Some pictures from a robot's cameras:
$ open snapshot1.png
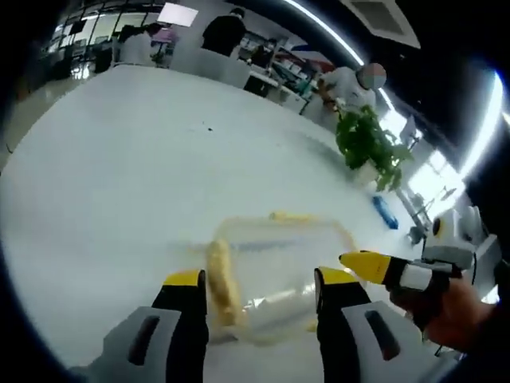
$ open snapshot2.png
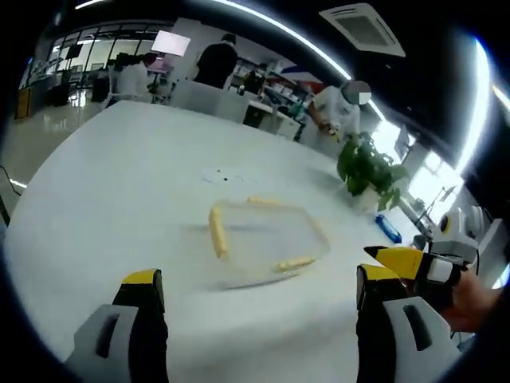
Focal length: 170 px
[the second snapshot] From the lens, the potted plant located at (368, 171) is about 54.4 centimeters away.
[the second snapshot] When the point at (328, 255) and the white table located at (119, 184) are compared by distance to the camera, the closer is the white table located at (119, 184).
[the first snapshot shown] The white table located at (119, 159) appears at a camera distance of 18.1 centimeters.
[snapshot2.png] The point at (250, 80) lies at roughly 342.4 centimeters from the camera.
